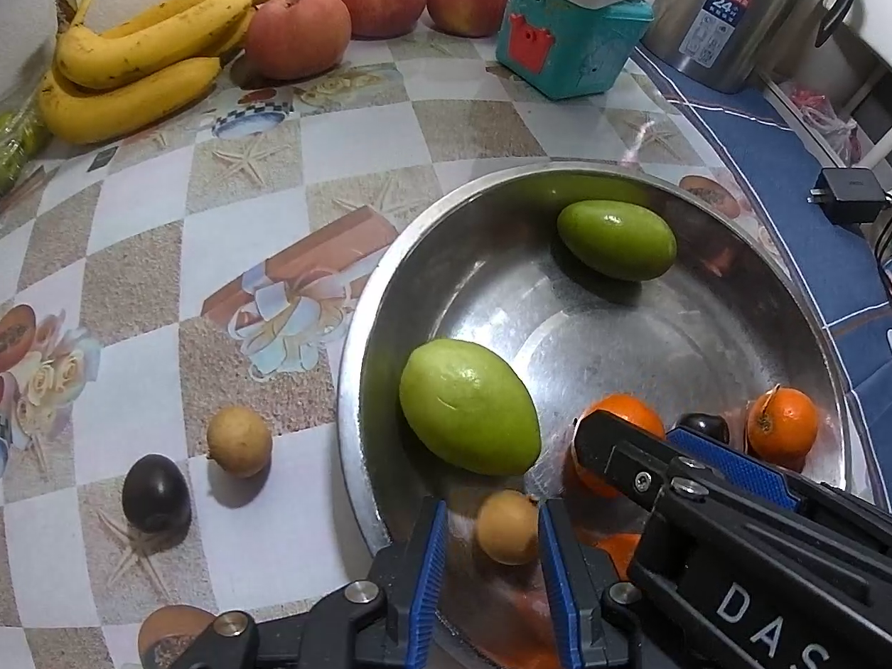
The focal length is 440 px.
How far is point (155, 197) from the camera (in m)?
0.167
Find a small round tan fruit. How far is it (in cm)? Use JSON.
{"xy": [507, 527], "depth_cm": 11.9}
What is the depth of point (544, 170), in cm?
17.3
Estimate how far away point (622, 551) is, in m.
0.134
